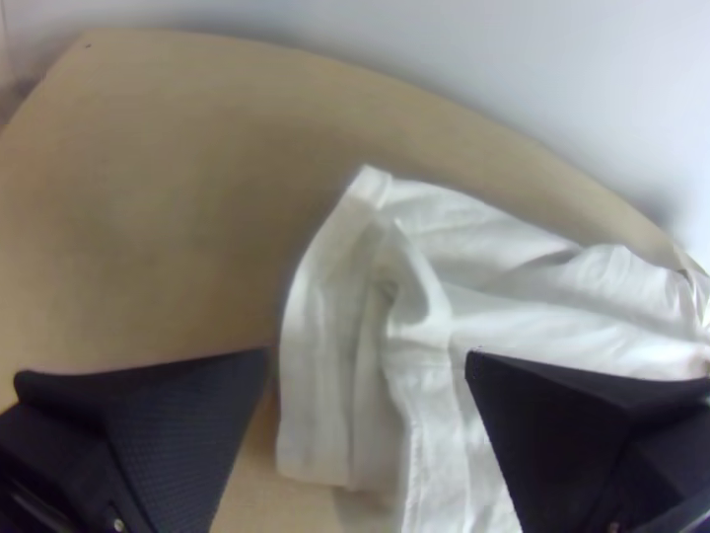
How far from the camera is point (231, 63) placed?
21.4cm

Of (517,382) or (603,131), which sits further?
(603,131)

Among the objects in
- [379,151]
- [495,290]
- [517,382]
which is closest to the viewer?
[517,382]

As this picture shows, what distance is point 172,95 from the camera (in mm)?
190

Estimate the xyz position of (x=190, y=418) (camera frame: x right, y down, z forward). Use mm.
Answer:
(-36, 33, 62)

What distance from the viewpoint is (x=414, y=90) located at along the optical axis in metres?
0.259

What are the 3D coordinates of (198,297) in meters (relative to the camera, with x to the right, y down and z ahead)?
(-0.077, 0.015, 0.154)

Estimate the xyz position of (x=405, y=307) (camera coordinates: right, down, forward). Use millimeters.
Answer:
(19, 16, 129)

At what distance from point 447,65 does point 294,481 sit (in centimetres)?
40.8

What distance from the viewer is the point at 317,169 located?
0.200m

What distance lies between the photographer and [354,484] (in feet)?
0.450

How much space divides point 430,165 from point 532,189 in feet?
0.343

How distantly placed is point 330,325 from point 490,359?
0.212 ft

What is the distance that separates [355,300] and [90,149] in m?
0.193

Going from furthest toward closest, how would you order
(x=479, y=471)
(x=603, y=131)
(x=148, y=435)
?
1. (x=603, y=131)
2. (x=479, y=471)
3. (x=148, y=435)

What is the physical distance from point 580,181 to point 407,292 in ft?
0.968

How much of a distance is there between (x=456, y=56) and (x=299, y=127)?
0.237 meters

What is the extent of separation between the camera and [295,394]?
0.135m

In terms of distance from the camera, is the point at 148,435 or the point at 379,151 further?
the point at 379,151

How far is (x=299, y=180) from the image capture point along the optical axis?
19.3 centimetres

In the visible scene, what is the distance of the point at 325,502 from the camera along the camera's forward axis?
0.443 ft

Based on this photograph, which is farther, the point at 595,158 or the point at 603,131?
the point at 595,158

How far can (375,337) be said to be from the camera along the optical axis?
0.130 m
